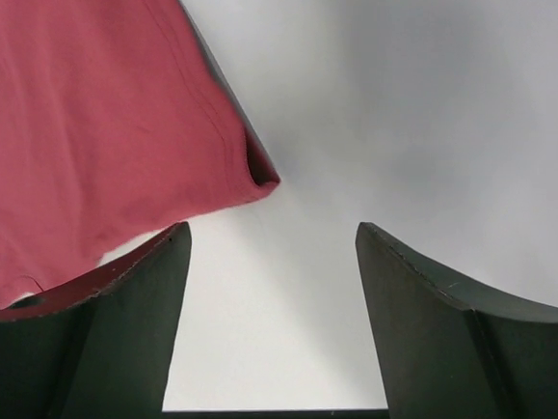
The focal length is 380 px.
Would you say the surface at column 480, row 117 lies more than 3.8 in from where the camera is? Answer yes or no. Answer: yes
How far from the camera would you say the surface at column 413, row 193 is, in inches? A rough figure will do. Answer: 7 in
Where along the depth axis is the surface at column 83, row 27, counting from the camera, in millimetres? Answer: 217 mm
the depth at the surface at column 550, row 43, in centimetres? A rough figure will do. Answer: 13 cm
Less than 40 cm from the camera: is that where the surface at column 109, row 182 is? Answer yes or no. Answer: yes
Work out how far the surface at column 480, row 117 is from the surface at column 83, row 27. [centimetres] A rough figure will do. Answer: 22 cm
